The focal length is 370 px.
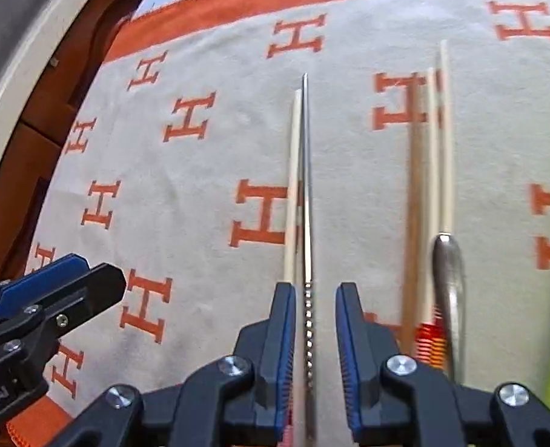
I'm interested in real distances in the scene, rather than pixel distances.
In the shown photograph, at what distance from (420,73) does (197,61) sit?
20.3 centimetres

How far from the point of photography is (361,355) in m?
0.09

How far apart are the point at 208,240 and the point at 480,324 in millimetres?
168

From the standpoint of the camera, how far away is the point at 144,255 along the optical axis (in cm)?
26.1

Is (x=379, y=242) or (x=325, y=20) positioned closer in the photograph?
(x=379, y=242)

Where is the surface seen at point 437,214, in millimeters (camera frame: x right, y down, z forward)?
(81, -4, 173)

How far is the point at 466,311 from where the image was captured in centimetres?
15.6

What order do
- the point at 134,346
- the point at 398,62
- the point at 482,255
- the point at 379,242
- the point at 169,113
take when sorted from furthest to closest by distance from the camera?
1. the point at 169,113
2. the point at 134,346
3. the point at 398,62
4. the point at 379,242
5. the point at 482,255

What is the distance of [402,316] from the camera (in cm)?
16.9

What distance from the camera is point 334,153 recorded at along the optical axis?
8.50 inches

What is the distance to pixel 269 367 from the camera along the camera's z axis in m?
0.08

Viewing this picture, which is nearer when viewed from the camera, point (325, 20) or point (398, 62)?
point (398, 62)

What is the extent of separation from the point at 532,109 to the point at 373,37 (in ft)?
0.40

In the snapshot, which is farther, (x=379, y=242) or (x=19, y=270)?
(x=19, y=270)

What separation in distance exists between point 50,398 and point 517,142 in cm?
41.2

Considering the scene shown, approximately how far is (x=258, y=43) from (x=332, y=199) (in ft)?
0.53

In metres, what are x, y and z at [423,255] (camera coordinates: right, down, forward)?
(0.072, 0.016, 0.170)

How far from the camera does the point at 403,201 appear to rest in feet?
0.61

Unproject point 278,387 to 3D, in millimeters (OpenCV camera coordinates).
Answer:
(0, 36, 77)

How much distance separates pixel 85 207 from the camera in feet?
1.05

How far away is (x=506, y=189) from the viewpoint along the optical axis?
163 millimetres

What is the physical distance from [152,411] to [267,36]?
28.9 centimetres

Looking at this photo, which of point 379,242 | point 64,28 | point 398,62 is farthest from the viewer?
point 64,28
